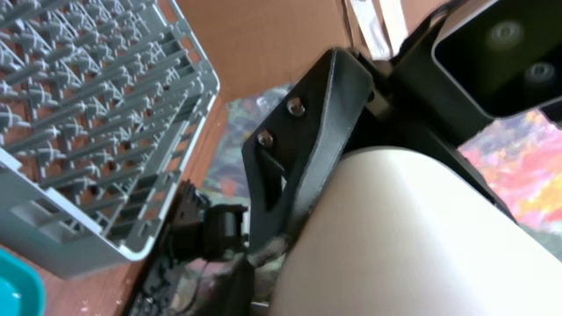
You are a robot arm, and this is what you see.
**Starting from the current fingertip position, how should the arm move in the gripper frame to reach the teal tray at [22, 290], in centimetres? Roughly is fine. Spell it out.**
left by twenty-seven centimetres / down by eighteen centimetres / forward by thirteen centimetres

